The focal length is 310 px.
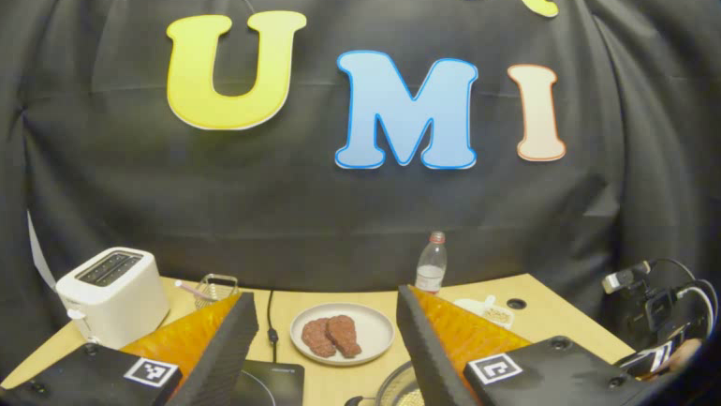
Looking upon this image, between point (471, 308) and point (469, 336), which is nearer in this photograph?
point (469, 336)

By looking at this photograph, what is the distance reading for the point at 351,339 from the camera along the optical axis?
54.4 centimetres

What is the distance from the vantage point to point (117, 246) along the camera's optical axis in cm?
65.4

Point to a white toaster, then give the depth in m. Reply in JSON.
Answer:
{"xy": [110, 294], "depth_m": 0.348}

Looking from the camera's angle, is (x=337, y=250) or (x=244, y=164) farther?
(x=337, y=250)

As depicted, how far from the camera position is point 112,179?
58.9cm

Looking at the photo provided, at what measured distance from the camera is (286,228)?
703 mm

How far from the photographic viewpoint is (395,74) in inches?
25.12

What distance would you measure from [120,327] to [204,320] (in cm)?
45.8

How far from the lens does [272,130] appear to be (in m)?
0.622

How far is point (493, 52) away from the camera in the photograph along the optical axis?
2.219 ft

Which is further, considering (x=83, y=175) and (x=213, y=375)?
(x=83, y=175)

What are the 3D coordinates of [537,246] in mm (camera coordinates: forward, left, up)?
(835, -568, -175)

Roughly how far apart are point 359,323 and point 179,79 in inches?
29.96

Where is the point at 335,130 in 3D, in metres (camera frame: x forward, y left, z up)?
(0.645, 0.054, 0.181)

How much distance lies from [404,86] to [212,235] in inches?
24.76

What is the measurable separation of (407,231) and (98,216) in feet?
2.851

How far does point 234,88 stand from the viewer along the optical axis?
0.602 meters
